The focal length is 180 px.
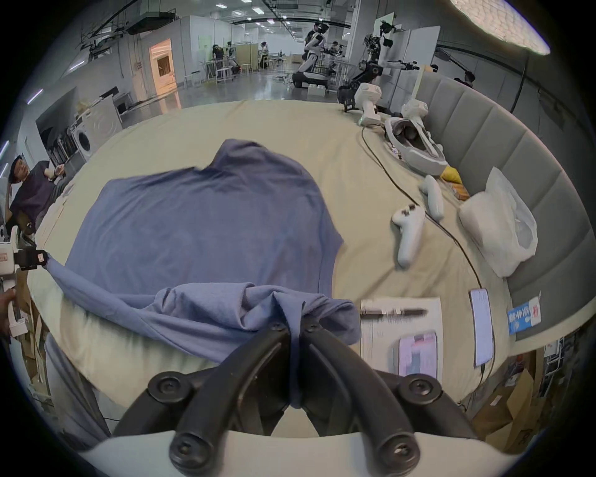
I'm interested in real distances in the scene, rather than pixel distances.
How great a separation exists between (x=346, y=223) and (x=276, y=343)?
256 mm

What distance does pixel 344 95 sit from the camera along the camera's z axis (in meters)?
1.782

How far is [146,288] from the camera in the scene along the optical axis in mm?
203

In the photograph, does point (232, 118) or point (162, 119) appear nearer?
point (232, 118)

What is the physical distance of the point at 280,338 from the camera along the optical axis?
0.079m

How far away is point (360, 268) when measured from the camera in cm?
25.7

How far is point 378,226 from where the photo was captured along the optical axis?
11.93 inches

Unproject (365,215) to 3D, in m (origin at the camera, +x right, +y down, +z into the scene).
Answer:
(0.127, -0.045, 0.316)

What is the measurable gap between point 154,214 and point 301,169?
32.2 centimetres

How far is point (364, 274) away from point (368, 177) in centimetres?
24.3

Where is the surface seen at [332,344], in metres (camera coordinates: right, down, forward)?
(0.016, 0.050, 0.073)

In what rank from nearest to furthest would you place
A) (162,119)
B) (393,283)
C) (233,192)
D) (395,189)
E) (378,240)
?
(393,283)
(378,240)
(233,192)
(395,189)
(162,119)

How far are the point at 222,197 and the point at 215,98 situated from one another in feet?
12.319

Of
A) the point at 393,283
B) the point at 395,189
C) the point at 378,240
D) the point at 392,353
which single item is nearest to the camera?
the point at 392,353

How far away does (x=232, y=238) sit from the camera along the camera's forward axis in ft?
0.872

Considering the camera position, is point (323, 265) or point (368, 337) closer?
point (368, 337)

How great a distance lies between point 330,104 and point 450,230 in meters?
0.804

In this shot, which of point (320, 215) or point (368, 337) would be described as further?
point (320, 215)

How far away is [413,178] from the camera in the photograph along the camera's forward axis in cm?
40.7

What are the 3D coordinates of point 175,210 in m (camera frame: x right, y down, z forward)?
(-0.238, -0.055, 0.286)

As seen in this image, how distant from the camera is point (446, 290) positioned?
0.241m

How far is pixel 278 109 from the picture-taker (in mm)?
606

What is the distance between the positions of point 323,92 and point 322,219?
10.830 ft
